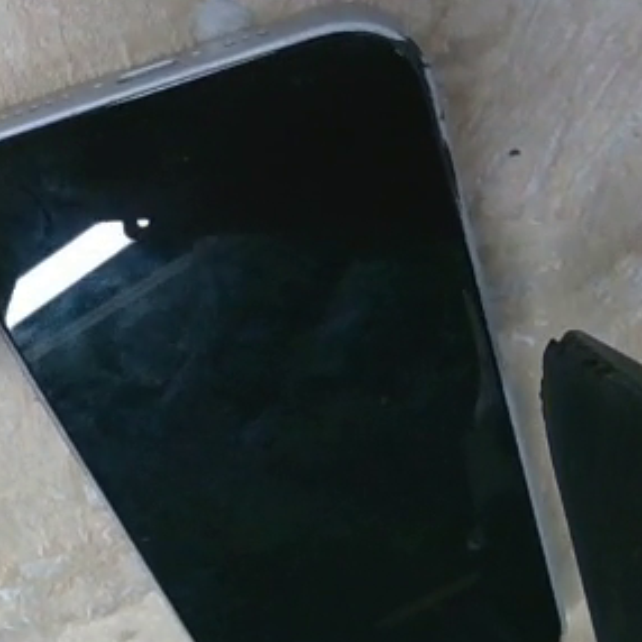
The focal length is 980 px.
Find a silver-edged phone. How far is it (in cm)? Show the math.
Location: (261, 371)
Endpoints: (69, 439), (487, 323)
Apparent size = √((487 - 69)² + (439 - 323)²) = 434 px
True size ≈ 7.0 cm
Distance = focal length · true size / apparent size = 980 · 7.0 / 434 = 15.8 cm
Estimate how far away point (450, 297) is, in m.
0.15
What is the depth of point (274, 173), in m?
0.14
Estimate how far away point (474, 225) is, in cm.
14.9
